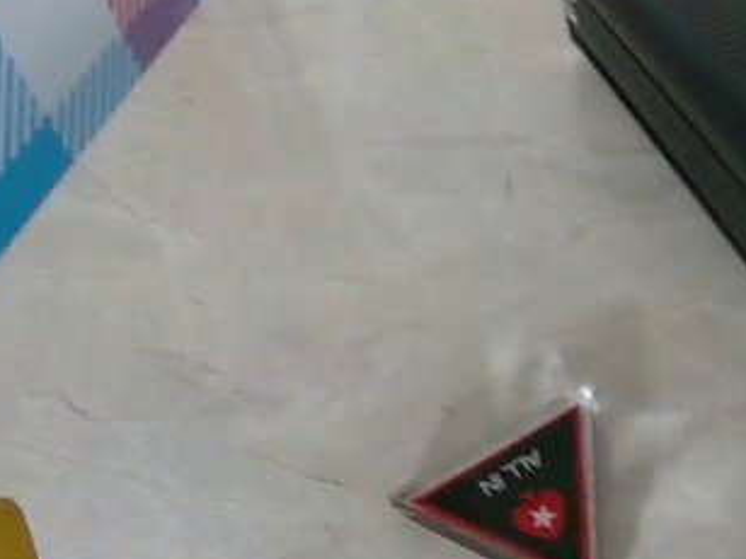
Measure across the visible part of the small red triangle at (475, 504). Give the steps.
Physical span: about 5.6 cm
Edges: (401, 508), (594, 500)
Apparent span = sqrt((594 - 401)^2 + (508 - 500)^2) = 193 px
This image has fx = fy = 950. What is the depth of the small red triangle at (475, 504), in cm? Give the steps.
Depth = focal length * physical span / apparent span = 950 * 5.6 / 193 = 27.6 cm
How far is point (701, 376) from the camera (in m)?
0.301
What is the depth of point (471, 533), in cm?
26.7
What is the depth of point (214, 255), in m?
0.388
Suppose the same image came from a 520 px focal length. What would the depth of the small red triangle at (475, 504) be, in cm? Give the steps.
Depth = focal length * physical span / apparent span = 520 * 5.6 / 193 = 15.1 cm
